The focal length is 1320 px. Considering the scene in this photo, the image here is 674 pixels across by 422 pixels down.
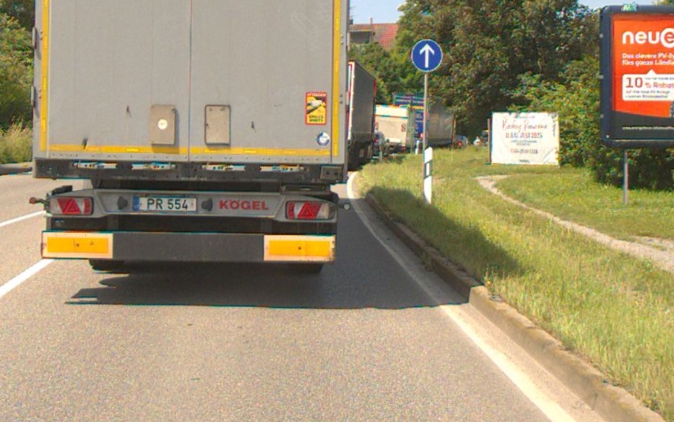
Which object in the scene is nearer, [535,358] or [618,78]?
[535,358]

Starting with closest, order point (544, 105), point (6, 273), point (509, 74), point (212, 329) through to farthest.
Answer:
point (212, 329) → point (6, 273) → point (544, 105) → point (509, 74)

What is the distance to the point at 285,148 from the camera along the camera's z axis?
10550mm

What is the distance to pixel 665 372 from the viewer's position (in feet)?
23.9

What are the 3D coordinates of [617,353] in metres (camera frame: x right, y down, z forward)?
(1.58, 0.76, 7.69)

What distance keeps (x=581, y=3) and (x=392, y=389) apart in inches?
1777

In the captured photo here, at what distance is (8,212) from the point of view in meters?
20.4

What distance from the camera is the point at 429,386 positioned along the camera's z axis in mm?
7700

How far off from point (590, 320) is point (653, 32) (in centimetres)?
2049

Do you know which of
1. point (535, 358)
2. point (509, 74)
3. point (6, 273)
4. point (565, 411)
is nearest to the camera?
point (565, 411)

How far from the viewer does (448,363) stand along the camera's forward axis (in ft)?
28.1

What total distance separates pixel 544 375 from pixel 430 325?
203 cm

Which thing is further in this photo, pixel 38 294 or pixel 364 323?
pixel 38 294

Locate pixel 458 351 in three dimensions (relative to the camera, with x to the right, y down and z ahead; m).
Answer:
(0.79, 0.88, 8.91)

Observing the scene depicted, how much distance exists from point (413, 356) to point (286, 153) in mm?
2385

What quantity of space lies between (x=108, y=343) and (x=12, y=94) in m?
34.8

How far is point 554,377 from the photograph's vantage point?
8.10m

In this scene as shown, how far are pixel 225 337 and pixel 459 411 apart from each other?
2.57 m

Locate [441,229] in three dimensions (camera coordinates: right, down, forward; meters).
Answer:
(1.31, 0.20, 16.75)

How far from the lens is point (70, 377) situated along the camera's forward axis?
780cm

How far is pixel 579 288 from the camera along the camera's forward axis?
10580 mm

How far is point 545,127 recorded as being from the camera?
46.3m
